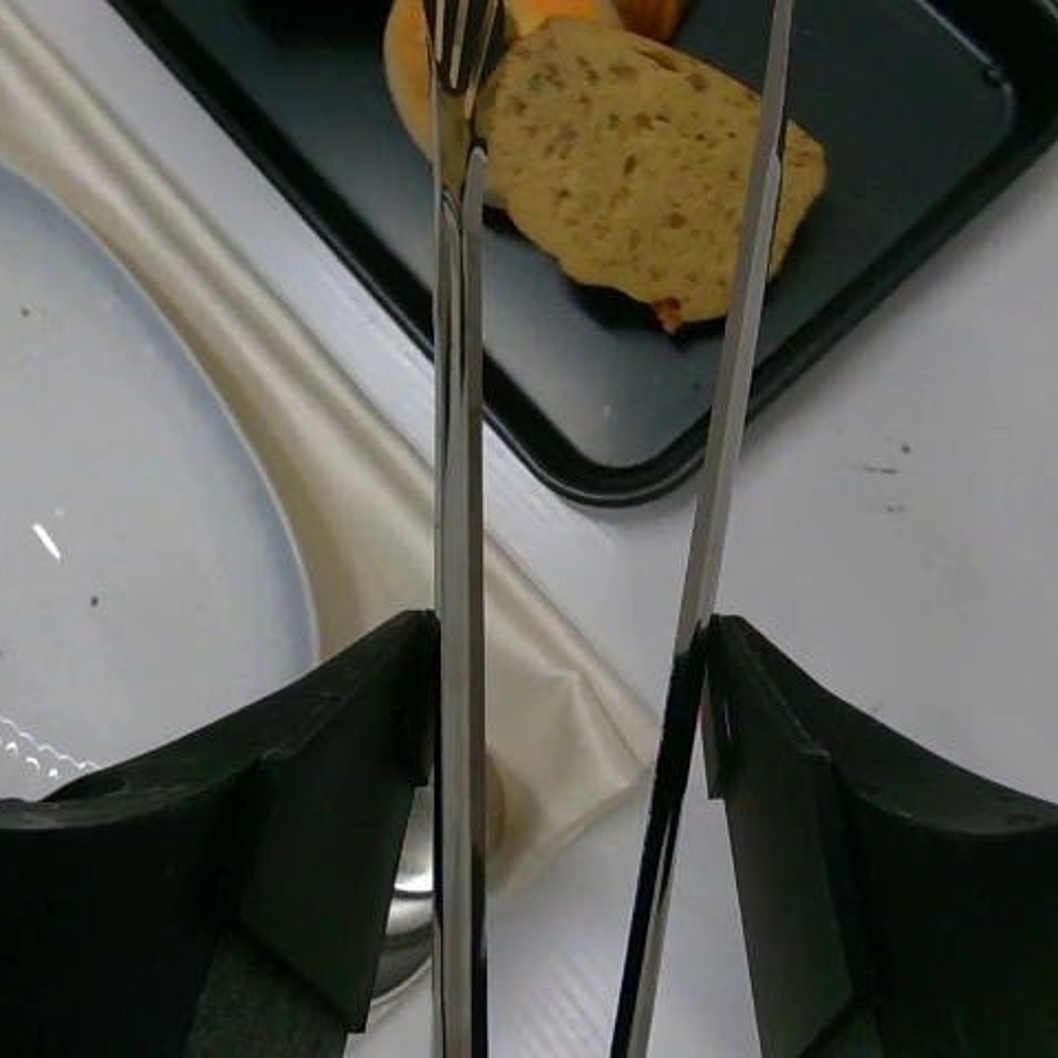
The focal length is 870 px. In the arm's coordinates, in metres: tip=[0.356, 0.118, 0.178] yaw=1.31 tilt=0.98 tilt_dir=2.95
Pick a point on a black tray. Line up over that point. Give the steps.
Black tray: pixel (929, 100)
Going straight down, the gripper lands at: (633, 625)
Error right in the picture ~ 0.109 m
Error up in the picture ~ 0.192 m
Picture right, in the arm's axes = (cos(yaw), sin(yaw)) = (cos(1.31), sin(1.31)) = (0.258, 0.966)
Picture up, in the arm's axes = (-sin(yaw), cos(yaw)) = (-0.966, 0.258)
Move = error right * picture right + error up * picture up = 0.109 * (0.258, 0.966) + 0.192 * (-0.966, 0.258) = (-0.157, 0.155) m
New position = tip + move = (0.356, 0.118) + (-0.157, 0.155) = (0.199, 0.273) m
Length of the move = sqrt((-0.157)**2 + 0.155**2) = 0.221 m
Already lined up (within 0.02 m)? 0.221 >= 0.02, so no
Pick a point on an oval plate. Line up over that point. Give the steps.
Oval plate: pixel (95, 594)
Going straight down, the gripper lands at: (633, 625)
Error right in the picture ~ -0.203 m
Error up in the picture ~ 0.010 m
Picture right, in the arm's axes = (cos(yaw), sin(yaw)) = (cos(1.31), sin(1.31)) = (0.258, 0.966)
Picture up, in the arm's axes = (-sin(yaw), cos(yaw)) = (-0.966, 0.258)
Move = error right * picture right + error up * picture up = -0.203 * (0.258, 0.966) + 0.010 * (-0.966, 0.258) = (-0.062, -0.194) m
New position = tip + move = (0.356, 0.118) + (-0.062, -0.194) = (0.294, -0.076) m
Length of the move = sqrt((-0.062)**2 + (-0.194)**2) = 0.204 m
Already lined up (within 0.02 m)? 0.204 >= 0.02, so no
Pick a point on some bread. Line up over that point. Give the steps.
Bread: pixel (620, 137)
Going straight down, the gripper lands at: (633, 625)
Error right in the picture ~ 0.000 m
Error up in the picture ~ 0.152 m
Picture right, in the arm's axes = (cos(yaw), sin(yaw)) = (cos(1.31), sin(1.31)) = (0.258, 0.966)
Picture up, in the arm's axes = (-sin(yaw), cos(yaw)) = (-0.966, 0.258)
Move = error right * picture right + error up * picture up = 0.000 * (0.258, 0.966) + 0.152 * (-0.966, 0.258) = (-0.147, 0.039) m
New position = tip + move = (0.356, 0.118) + (-0.147, 0.039) = (0.209, 0.157) m
Length of the move = sqrt((-0.147)**2 + 0.039**2) = 0.152 m
Already lined up (within 0.02 m)? 0.152 >= 0.02, so no
